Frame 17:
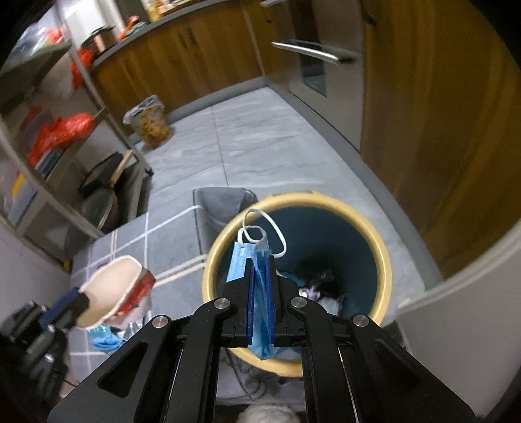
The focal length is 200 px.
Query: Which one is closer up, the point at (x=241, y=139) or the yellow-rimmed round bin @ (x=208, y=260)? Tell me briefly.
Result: The yellow-rimmed round bin @ (x=208, y=260) is closest.
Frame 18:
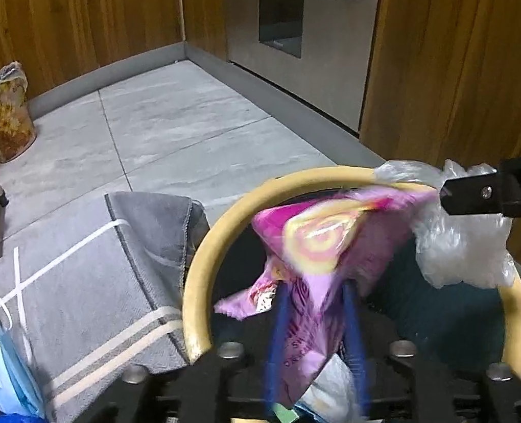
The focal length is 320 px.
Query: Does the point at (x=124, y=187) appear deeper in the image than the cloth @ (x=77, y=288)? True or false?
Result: true
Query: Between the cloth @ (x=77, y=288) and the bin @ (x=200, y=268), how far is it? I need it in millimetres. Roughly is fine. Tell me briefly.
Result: The distance is about 133 mm.
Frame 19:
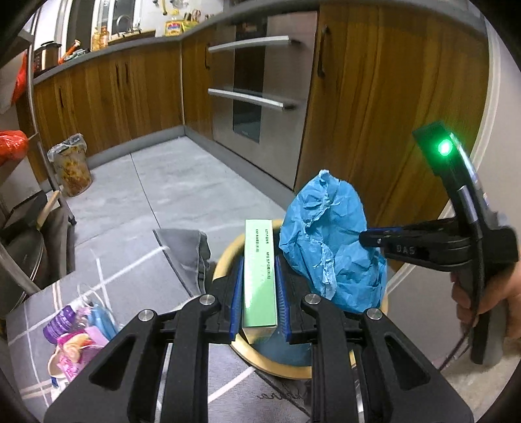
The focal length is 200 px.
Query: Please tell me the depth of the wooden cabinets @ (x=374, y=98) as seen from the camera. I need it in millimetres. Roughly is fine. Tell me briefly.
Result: Roughly 338 mm from the viewpoint.
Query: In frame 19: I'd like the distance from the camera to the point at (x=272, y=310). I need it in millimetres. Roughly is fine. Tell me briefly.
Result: 91 mm or so.
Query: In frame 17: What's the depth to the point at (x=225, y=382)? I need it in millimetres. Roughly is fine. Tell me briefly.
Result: It's about 204 mm away.
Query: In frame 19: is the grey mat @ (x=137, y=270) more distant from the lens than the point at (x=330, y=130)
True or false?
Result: false
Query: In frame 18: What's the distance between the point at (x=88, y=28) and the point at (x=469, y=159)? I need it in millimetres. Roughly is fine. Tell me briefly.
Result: Around 1382 mm, point to point.
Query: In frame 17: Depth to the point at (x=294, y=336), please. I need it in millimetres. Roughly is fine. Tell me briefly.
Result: Approximately 66 mm.
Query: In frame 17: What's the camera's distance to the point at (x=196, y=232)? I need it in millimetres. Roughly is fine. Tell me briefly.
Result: Approximately 359 mm.
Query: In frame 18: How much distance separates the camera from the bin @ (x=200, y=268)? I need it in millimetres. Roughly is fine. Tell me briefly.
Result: Around 218 mm.
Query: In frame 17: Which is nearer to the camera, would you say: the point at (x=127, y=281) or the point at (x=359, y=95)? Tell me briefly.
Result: The point at (x=127, y=281) is nearer.
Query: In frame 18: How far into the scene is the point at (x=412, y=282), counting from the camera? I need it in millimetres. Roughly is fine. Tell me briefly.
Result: Estimated at 311 mm.
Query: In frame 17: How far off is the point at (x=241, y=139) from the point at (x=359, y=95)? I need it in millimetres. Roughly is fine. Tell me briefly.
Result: ~627 mm
